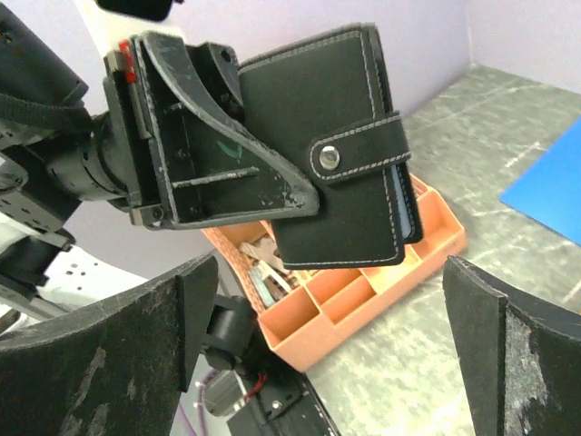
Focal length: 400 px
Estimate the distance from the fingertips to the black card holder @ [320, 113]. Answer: 7.1 cm
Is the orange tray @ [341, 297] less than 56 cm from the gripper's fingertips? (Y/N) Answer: Y
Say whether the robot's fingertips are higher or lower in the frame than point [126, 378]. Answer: higher
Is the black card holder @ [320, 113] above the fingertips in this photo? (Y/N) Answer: Y
